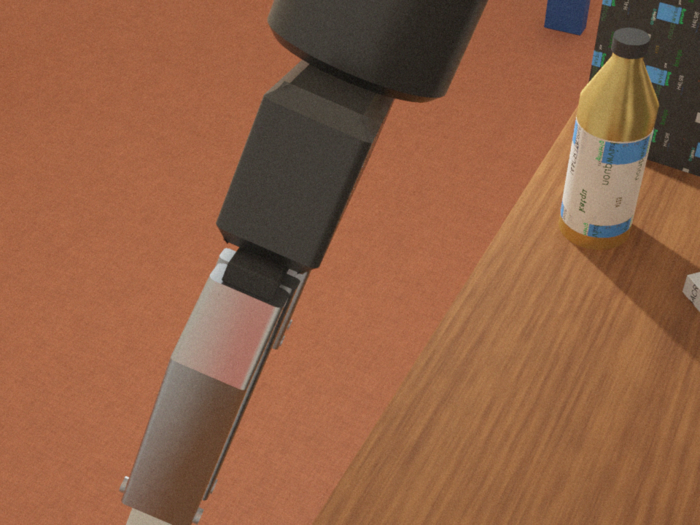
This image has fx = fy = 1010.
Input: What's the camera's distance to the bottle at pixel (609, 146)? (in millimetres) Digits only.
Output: 878
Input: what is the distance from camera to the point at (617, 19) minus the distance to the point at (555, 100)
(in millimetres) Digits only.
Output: -1700
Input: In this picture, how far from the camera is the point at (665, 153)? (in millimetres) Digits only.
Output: 1046
